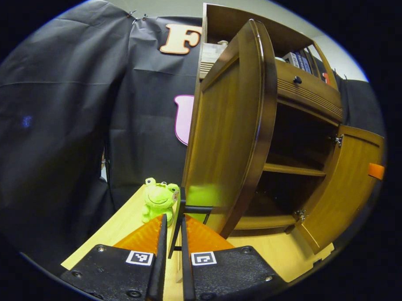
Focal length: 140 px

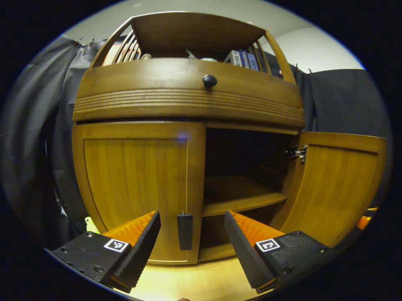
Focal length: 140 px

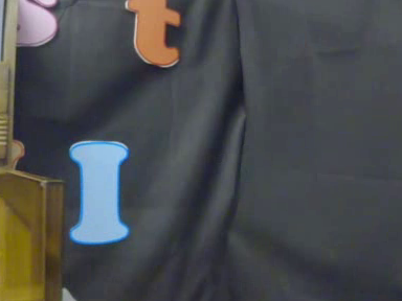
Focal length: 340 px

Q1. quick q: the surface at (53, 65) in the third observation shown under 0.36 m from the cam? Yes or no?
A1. No

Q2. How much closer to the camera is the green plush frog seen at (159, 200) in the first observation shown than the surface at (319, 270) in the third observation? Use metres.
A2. 0.302 m

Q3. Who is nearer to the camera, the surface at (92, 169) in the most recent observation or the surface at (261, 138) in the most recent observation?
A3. The surface at (92, 169) in the most recent observation

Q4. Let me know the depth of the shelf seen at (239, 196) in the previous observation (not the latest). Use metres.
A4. 0.344 m

